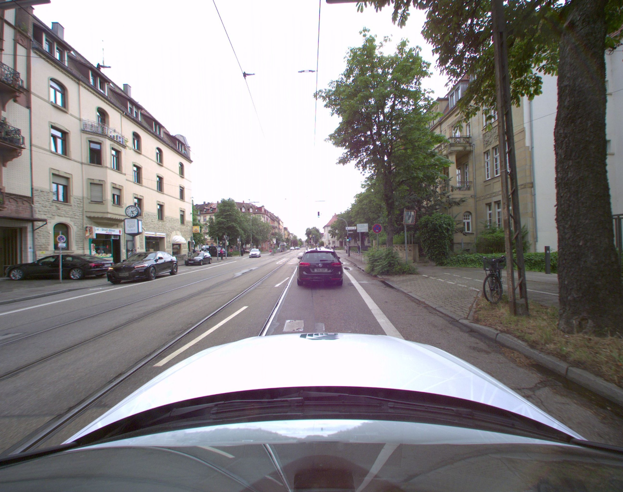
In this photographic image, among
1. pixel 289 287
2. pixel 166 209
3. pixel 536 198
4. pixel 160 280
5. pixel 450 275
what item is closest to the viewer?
pixel 289 287

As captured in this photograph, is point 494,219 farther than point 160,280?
Yes

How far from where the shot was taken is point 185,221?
114 feet

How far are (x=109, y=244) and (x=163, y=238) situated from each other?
22.4 ft

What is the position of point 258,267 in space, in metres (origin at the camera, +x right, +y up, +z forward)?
(-4.52, -1.79, 18.23)

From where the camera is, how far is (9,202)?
1405 cm

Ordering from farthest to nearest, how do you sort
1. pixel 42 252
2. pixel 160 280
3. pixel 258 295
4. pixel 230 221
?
pixel 230 221 → pixel 42 252 → pixel 160 280 → pixel 258 295

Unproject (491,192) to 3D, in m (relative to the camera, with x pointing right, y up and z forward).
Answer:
(13.35, 3.94, 17.76)

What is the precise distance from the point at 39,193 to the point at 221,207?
3718 cm

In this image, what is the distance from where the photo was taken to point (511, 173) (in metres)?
4.55

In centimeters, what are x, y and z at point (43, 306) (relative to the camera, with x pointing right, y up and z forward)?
(-833, -187, 713)

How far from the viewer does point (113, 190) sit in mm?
20689

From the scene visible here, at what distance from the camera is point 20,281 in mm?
12930

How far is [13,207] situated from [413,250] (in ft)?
85.9

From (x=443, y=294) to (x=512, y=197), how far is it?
3514 mm

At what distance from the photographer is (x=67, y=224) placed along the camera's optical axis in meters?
17.5

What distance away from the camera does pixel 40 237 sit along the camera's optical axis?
1564cm

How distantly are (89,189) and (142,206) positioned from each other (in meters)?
6.55

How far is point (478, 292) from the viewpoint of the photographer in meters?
6.85

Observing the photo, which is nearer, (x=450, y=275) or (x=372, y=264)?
(x=450, y=275)

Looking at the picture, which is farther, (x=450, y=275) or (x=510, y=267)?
(x=450, y=275)

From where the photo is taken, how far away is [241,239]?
194 feet

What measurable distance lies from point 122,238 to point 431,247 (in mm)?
27033
